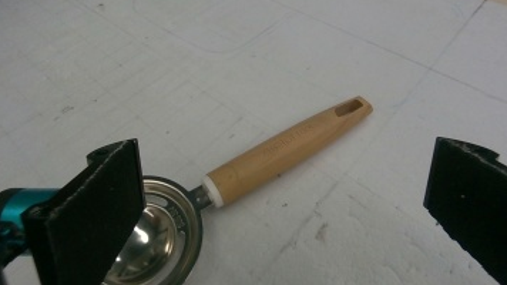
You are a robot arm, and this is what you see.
What's farther from the viewpoint: the bowl at x=144, y=248 or the handle at x=291, y=150? Answer in a sentence. For the bowl at x=144, y=248 versus the handle at x=291, y=150, the deeper object is the handle.
Would you mind estimating how wide the handle at x=291, y=150 is? Report lengths in cm. Answer in a sentence. Side to side, the width of the handle at x=291, y=150 is about 2.2 centimetres.
